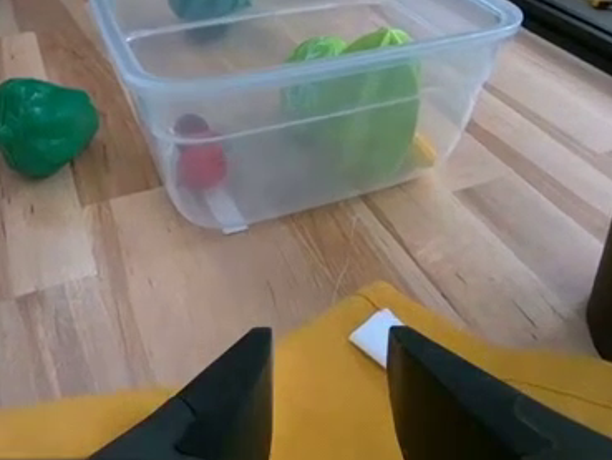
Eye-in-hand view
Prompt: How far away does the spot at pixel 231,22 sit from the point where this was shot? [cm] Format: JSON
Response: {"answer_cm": 30.3}

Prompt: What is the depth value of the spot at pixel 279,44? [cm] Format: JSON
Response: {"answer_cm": 32.9}

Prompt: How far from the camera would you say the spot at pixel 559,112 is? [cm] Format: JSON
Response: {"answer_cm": 36.1}

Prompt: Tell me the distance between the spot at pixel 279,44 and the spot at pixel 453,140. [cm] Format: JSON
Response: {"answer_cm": 12.1}

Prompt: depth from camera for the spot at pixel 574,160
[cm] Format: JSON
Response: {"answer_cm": 32.0}

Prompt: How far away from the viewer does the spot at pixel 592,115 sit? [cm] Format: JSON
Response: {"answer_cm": 35.9}

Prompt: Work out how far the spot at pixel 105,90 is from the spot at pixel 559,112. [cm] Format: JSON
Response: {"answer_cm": 29.3}

